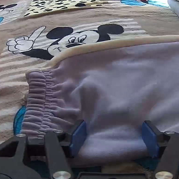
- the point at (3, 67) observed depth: 25.9 centimetres
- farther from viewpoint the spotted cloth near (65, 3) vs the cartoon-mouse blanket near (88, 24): the spotted cloth
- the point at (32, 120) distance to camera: 13.7 centimetres
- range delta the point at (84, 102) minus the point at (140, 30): -17.0 centimetres
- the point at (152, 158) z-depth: 13.0 centimetres
